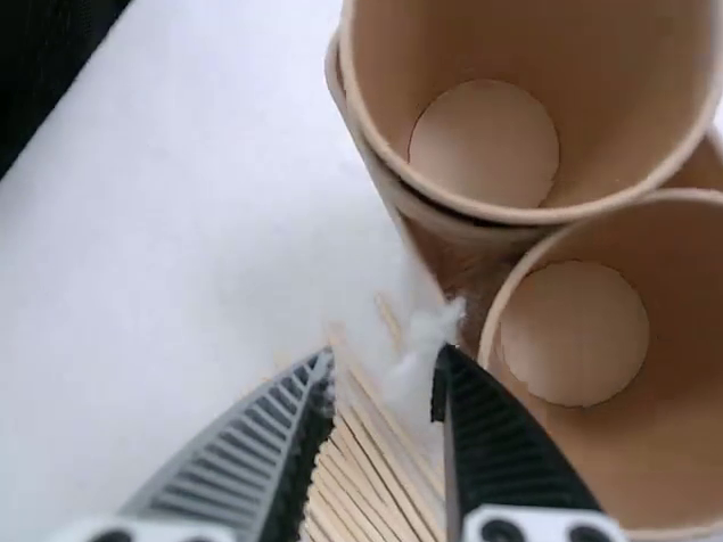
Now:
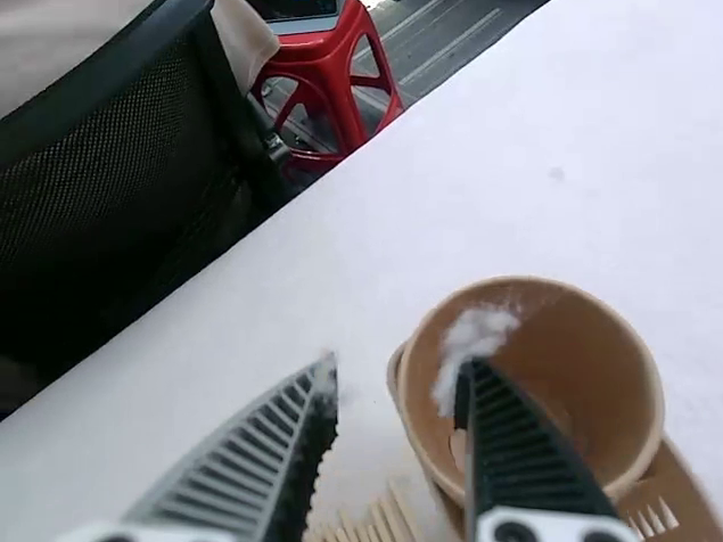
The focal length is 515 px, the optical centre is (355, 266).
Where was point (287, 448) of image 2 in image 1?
on the gripper
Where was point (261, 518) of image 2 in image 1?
on the gripper
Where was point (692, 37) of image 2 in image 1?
out of view
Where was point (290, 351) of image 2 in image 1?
[207, 203]
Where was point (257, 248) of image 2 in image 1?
[134, 76]
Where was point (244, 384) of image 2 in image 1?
[162, 251]
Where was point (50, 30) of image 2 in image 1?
out of view
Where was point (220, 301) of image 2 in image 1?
[106, 154]
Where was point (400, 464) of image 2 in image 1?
[354, 308]
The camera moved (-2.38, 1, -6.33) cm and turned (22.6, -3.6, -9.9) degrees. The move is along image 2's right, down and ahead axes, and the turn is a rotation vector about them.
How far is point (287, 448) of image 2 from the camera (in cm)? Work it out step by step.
Match in image 1: it moves with the camera, so can't triangulate
Depth by eye ≈ 10.2 cm
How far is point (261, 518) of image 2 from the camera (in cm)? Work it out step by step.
Match in image 1: it moves with the camera, so can't triangulate
Depth by eye ≈ 8.6 cm
